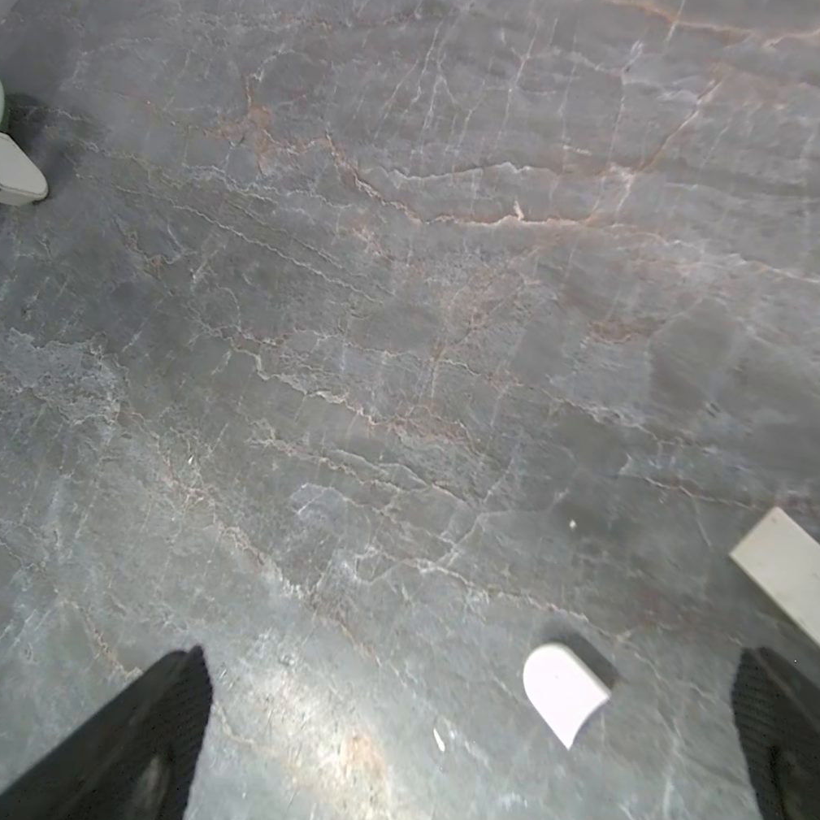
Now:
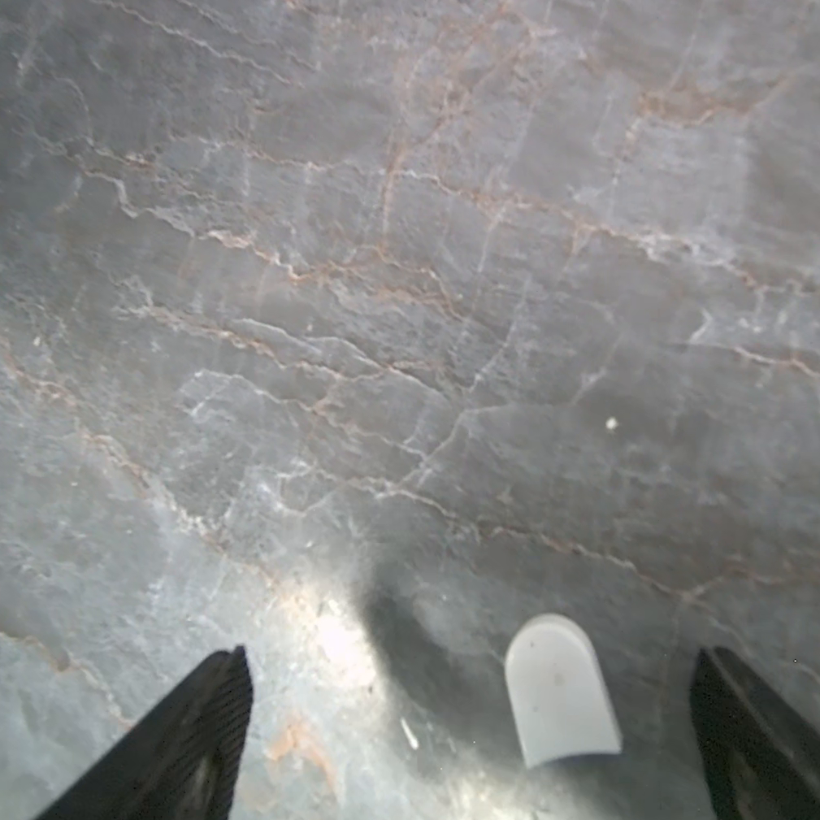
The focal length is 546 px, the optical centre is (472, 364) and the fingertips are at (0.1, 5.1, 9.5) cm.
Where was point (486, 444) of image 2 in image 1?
[494, 536]
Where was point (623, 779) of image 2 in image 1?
[582, 767]
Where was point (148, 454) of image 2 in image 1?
[265, 541]
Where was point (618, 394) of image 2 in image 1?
[576, 505]
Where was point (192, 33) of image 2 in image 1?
[312, 266]
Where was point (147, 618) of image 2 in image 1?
[256, 659]
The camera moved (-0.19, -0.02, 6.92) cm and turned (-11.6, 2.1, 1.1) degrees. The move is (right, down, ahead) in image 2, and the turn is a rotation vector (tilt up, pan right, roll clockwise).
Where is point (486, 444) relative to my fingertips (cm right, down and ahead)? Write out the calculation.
Same point in image 1: (494, 536)
Lens distortion: small, but non-square pixels can throw off triangulation
Depth by eye ~ 11.2 cm
Right of the camera = (x - centre x) * depth / focal length = (486 - 472) * 11.2 / 546 = 0.3 cm
Down from the camera = (y - centre y) * depth / focal length = (444 - 364) * 11.2 / 546 = 1.6 cm
Offset = (right, down, depth) - fingertips = (0.3, 1.6, 11.2) - (0.1, 5.1, 9.5) = (0.2, -3.5, 1.7) cm
Would closing now pinch that exact spot? no
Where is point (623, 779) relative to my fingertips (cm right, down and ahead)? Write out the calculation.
Same point in image 1: (582, 767)
Lens distortion: small
Without the rotation = (582, 767) rotated by (11.6, -2.1, -1.1) degrees = (556, 613)
Disparity in y = 613 - 779 = -166 px
Pixels from centre = 613 - 364 = 249 px
Depth = (focal length * move down - pixels from centre * move ahead) / disparity = (546 * (-0.02) - 249 * 6.92) / (-166) = (-10.92 - 1723.08) / (-166) = -1734 / (-166) = 10.4 cm
Right of the camera ~ 2.9 cm
Down from the camera ~ 7.4 cm
Offset = (right, down, depth) - fingertips = (2.9, 7.4, 10.4) - (0.1, 5.1, 9.5) = (2.8, 2.3, 0.9) cm
Would closing now pinch that exact spot? no
